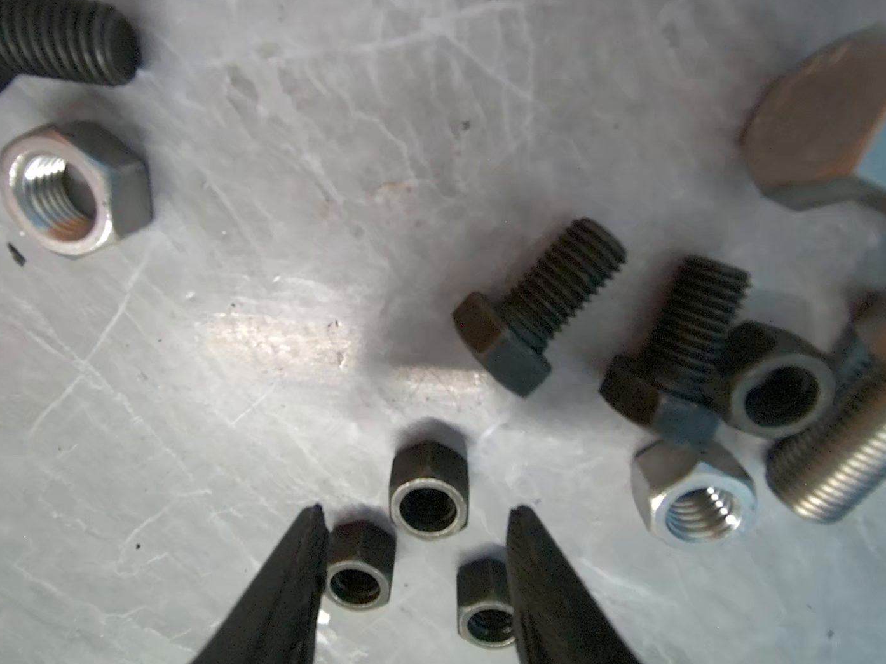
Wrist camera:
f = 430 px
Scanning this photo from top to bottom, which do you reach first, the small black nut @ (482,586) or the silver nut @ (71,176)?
the silver nut
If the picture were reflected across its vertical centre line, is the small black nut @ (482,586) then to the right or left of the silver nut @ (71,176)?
left
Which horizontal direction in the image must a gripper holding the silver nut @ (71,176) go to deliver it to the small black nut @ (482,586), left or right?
right
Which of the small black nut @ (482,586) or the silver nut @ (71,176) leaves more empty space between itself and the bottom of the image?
the silver nut
